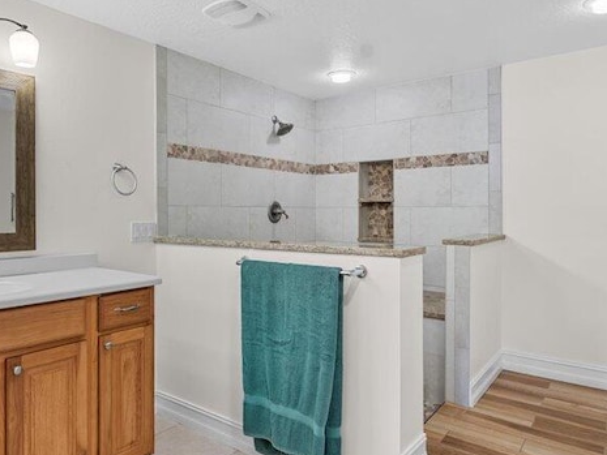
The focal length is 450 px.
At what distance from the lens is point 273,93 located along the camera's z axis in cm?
366

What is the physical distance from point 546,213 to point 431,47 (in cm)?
135

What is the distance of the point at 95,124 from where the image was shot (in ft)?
7.83

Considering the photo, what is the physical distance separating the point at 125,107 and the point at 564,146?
280 cm

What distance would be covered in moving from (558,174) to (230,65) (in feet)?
7.68

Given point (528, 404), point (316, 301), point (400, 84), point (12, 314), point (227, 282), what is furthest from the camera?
point (400, 84)

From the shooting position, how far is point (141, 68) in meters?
2.61

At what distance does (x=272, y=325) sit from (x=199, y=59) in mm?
1932

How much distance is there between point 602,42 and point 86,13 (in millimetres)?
3007

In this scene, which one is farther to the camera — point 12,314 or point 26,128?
point 26,128

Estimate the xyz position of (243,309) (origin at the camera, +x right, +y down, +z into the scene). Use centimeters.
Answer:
(-28, 38, 208)

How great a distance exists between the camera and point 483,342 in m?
2.94

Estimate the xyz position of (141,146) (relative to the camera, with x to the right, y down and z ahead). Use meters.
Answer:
(-0.98, -0.49, 2.63)

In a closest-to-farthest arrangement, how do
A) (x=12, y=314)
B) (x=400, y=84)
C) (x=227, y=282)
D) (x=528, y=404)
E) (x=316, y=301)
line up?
(x=12, y=314) → (x=316, y=301) → (x=227, y=282) → (x=528, y=404) → (x=400, y=84)

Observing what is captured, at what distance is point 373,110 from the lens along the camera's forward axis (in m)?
3.80

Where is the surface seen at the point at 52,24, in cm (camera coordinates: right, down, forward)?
(-128, -104, 218)

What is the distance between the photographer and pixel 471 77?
336 centimetres

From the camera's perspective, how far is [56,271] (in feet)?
7.04

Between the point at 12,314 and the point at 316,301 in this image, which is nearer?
the point at 12,314

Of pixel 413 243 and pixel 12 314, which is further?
pixel 413 243

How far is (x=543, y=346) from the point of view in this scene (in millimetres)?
3178

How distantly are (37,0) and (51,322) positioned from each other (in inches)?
62.2

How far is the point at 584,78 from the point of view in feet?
9.69
